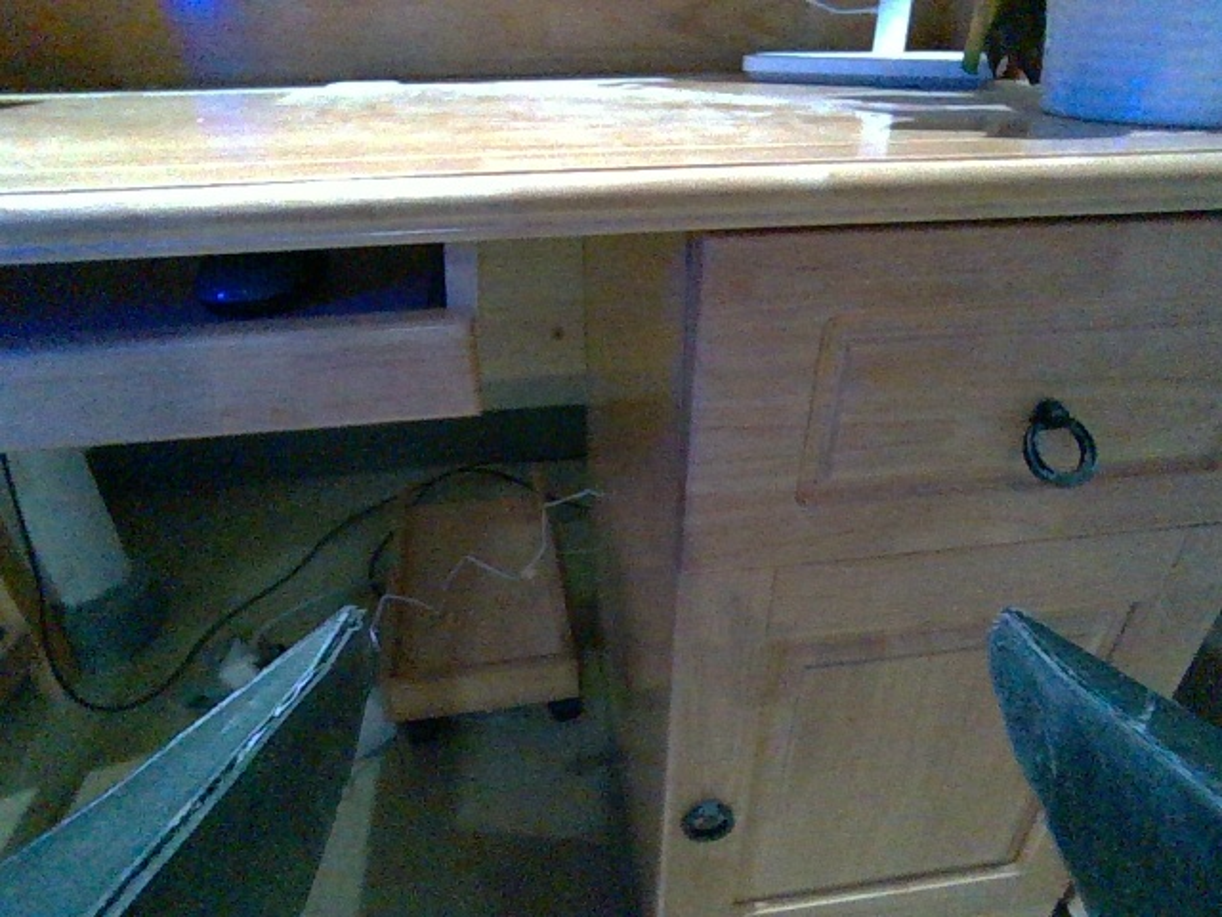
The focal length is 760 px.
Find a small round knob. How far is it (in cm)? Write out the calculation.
Position in the image: (709, 822)
Endpoints: (682, 819), (734, 819)
Apparent size = 734 − 682 = 52 px
Physical size ≈ 4.0 cm
Depth = focal length × physical size ÷ apparent size = 760 × 4.0 ÷ 52 = 58.5 cm
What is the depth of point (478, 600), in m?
1.199
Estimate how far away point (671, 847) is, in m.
0.588
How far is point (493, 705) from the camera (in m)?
1.087
